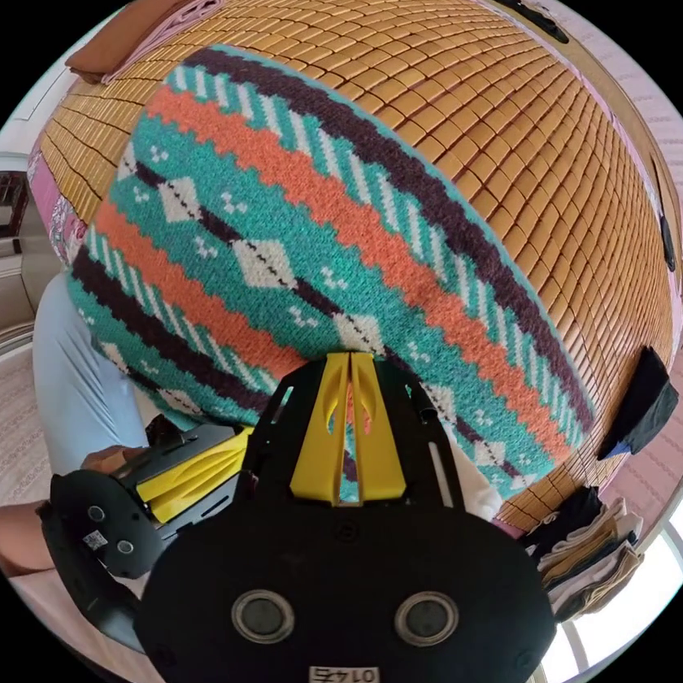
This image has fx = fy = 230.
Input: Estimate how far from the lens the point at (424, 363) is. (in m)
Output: Roughly 0.169 m from the viewpoint.
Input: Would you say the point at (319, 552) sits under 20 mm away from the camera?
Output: Nope
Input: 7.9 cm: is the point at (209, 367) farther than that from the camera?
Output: Yep
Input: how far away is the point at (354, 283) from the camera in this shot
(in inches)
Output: 5.9 in from the camera.
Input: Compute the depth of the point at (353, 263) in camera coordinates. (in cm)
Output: It's about 14.6 cm away.
